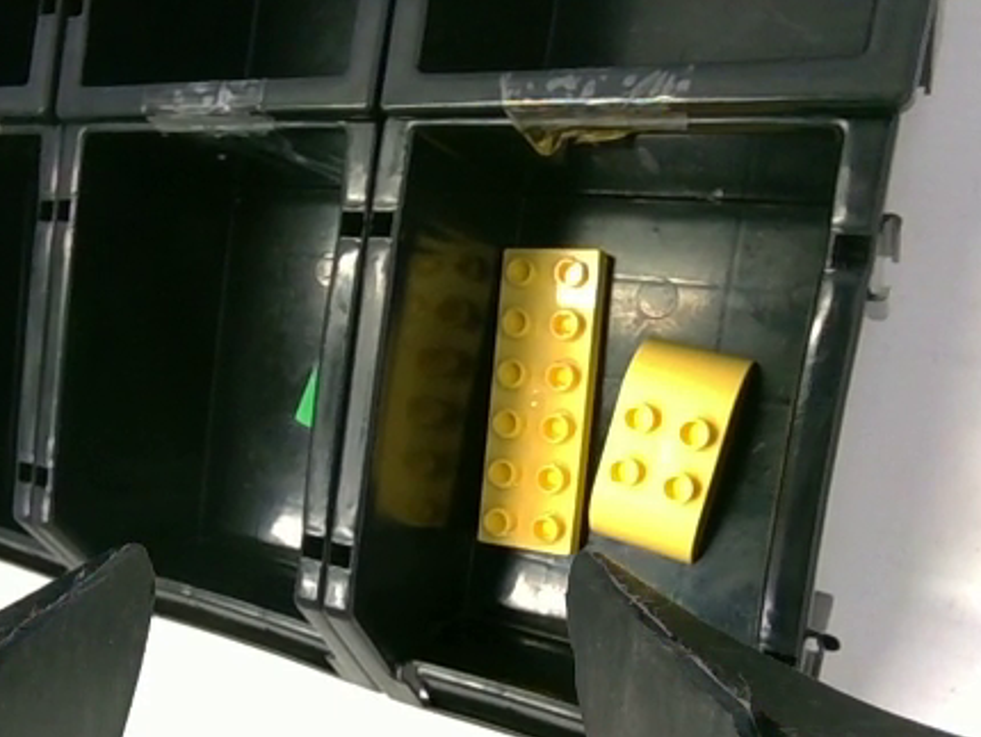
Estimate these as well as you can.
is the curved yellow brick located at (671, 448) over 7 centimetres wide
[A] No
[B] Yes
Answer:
[A]
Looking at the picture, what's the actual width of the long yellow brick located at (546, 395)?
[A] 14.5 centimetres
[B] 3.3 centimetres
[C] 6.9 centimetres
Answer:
[B]
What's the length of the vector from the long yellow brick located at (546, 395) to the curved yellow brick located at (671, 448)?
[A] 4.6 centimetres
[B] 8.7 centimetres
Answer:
[A]
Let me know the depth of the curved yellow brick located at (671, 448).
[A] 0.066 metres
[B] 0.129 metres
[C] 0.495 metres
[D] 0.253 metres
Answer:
[D]
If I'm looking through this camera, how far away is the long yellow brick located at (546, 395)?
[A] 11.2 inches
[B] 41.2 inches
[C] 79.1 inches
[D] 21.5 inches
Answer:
[A]
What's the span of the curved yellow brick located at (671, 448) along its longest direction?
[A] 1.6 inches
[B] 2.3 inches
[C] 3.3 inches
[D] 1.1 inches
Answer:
[B]
